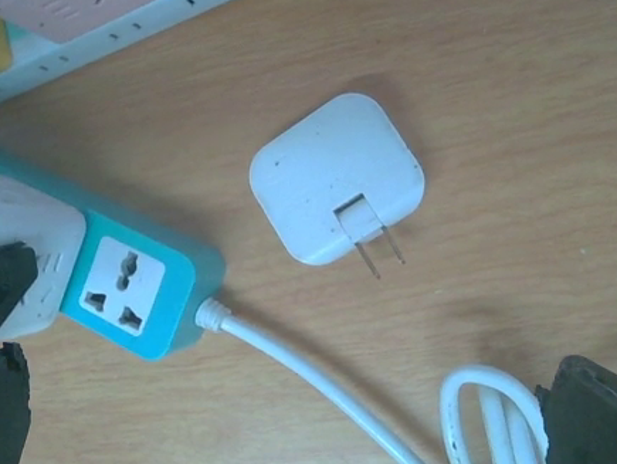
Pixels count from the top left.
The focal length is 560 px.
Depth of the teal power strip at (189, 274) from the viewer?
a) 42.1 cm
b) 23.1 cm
b)
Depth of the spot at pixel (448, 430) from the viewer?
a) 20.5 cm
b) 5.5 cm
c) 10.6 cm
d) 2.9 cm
a)
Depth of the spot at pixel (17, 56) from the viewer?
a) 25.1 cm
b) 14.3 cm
a)
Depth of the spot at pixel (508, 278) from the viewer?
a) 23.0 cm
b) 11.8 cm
a)
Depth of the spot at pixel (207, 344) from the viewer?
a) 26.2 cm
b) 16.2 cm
a)
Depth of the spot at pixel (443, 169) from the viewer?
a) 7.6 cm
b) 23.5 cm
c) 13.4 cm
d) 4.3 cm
b)
